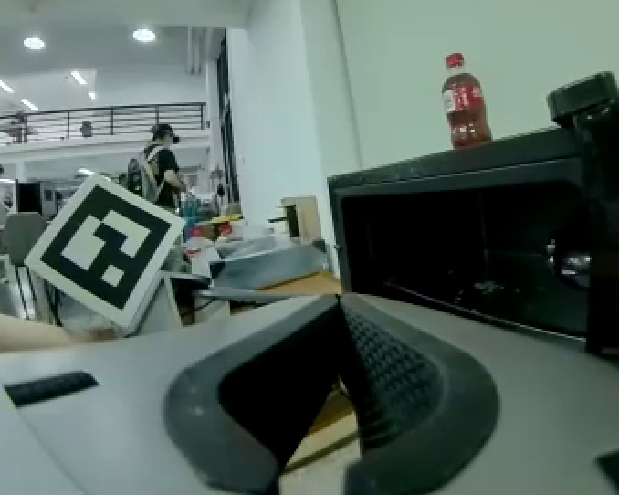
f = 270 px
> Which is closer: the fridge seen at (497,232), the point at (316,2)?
The fridge seen at (497,232)
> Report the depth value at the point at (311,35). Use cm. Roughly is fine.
Approx. 110 cm
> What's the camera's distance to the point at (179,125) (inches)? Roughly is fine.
Approx. 177 in
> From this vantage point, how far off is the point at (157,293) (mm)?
Approx. 143 mm
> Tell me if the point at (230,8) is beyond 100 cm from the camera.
Yes
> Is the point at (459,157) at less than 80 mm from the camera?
No
